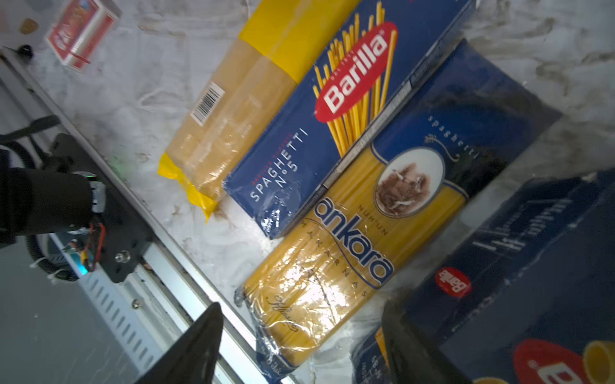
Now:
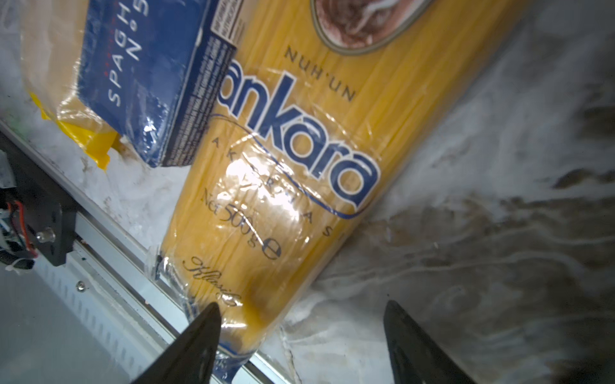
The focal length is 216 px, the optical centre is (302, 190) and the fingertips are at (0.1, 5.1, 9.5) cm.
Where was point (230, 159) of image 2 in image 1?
[318, 245]
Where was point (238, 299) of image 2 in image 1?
[299, 327]
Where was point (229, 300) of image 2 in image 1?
[293, 326]
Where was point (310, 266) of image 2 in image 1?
[350, 312]
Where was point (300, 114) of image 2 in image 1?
[359, 233]
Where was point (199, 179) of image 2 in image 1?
[292, 249]
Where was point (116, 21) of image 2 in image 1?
[272, 164]
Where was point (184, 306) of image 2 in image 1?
[257, 328]
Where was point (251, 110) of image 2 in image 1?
[335, 225]
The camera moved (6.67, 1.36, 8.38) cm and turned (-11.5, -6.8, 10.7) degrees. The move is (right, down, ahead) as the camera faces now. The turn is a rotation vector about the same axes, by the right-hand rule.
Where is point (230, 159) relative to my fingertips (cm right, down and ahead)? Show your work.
In image 1: (318, 245)
Lens distortion: small
Without the rotation = (318, 245) rotated by (11.5, 6.8, -10.7) degrees = (349, 195)
Shift in x = 349 - 230 = 119 px
Pixels from centre = 349 - 302 = 47 px
Depth = (focal length * move right - pixels from centre * move ahead) / shift = (216 * 6.67 - 47 * 8.38) / 119 = (1440.72 - 393.86) / 119 = 1046.86 / 119 = 8.8 cm
Right of the camera = (x - centre x) * depth / focal length = (230 - 302) * 8.8 / 216 = -2.9 cm
Down from the camera = (y - centre y) * depth / focal length = (159 - 190) * 8.8 / 216 = -1.3 cm
From the fingertips = (right, down, depth) - fingertips = (-2.9, -1.3, 8.8) - (0.1, 5.1, 9.5) = (-3.0, -6.4, -0.7) cm
Would the fingertips close on that exact spot? no
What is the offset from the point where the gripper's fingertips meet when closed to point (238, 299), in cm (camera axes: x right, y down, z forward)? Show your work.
In image 1: (299, 327)
Lens distortion: small
Without the rotation = (299, 327) rotated by (11.5, 6.8, -10.7) degrees = (343, 270)
Shift in x = 343 - 238 = 105 px
Pixels from centre = 343 - 302 = 41 px
Depth = (focal length * move right - pixels from centre * move ahead) / shift = (216 * 6.67 - 41 * 8.38) / 105 = (1440.72 - 343.58) / 105 = 1097.14 / 105 = 10.4 cm
Right of the camera ≈ -3.1 cm
Down from the camera ≈ 4.9 cm
From the fingertips = (right, down, depth) - fingertips = (-3.1, 4.9, 10.4) - (0.1, 5.1, 9.5) = (-3.2, -0.2, 0.9) cm
Would the fingertips close on that exact spot? maybe
